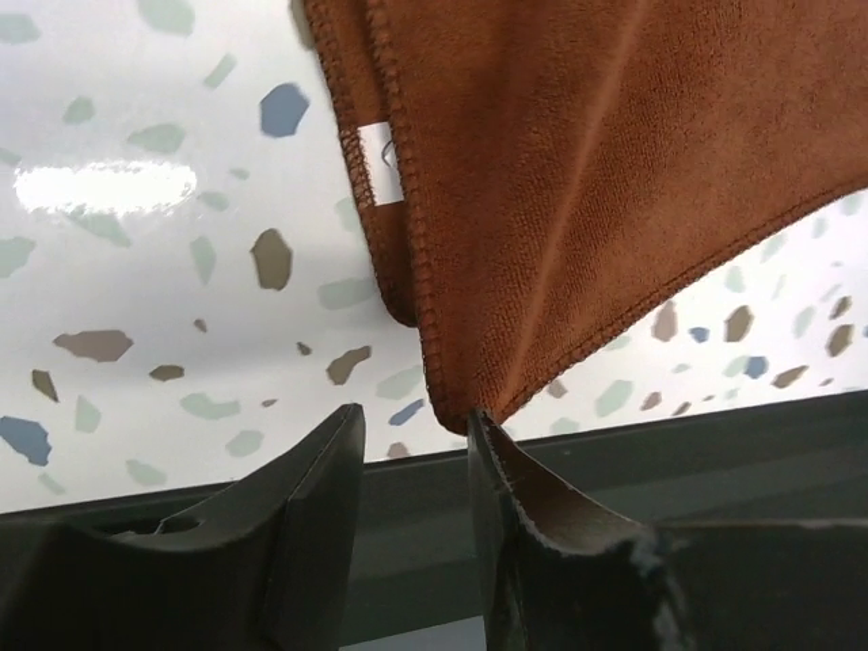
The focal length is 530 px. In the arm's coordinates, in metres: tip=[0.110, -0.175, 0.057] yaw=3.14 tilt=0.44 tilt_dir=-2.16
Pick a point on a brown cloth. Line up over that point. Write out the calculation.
Brown cloth: pixel (594, 149)
Where the gripper would land: (382, 333)
Error right in the image: about 0.071 m
Error up in the image: about 0.064 m
Image right, in the arm's axes = (cos(yaw), sin(yaw)) = (cos(3.14), sin(3.14)) = (-1.000, 0.002)
Image up, in the arm's axes = (-sin(yaw), cos(yaw)) = (-0.002, -1.000)
Move = error right * image right + error up * image up = 0.071 * (-1.000, 0.002) + 0.064 * (-0.002, -1.000) = (-0.071, -0.064) m
New position = tip + move = (0.110, -0.175) + (-0.071, -0.064) = (0.039, -0.239) m
Distance to move = sqrt((-0.071)^2 + (-0.064)^2) = 0.096 m
Lined up before moving (within 0.02 m)? 0.096 >= 0.02, so no
